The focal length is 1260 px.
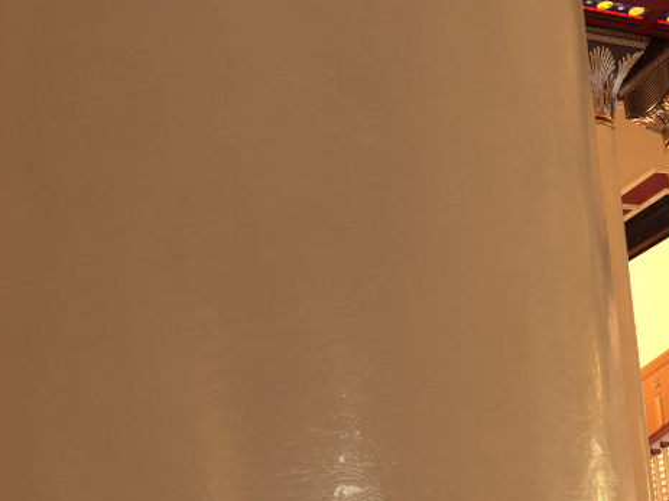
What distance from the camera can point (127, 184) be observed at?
47 cm

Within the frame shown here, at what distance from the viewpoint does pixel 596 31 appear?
7837 millimetres

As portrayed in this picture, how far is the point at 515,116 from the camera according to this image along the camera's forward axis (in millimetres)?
526

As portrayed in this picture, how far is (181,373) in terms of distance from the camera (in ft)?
1.47

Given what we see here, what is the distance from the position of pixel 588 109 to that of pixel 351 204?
0.18 metres

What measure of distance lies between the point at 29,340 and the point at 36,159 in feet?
0.23

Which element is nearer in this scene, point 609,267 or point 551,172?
point 551,172

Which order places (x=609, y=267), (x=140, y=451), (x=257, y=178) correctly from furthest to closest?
(x=609, y=267) → (x=257, y=178) → (x=140, y=451)

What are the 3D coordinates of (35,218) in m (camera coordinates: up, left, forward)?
(0.01, 0.11, 0.48)

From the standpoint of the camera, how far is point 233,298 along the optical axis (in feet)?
1.49

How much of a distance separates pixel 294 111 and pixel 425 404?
0.12 m

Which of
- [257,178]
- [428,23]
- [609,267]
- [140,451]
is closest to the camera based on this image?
[140,451]

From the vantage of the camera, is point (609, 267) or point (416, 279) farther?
point (609, 267)

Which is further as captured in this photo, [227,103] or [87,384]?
[227,103]

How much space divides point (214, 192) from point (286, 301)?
0.05 metres

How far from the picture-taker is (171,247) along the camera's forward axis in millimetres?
463

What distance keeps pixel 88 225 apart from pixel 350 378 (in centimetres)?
11

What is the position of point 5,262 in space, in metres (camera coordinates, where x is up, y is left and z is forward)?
(-0.01, 0.12, 0.48)

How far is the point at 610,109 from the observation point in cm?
792

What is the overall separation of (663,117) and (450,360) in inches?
320

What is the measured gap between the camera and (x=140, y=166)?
475mm

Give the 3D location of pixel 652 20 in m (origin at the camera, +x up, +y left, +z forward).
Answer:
(1.51, -2.08, 8.27)

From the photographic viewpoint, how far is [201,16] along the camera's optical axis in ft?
1.62
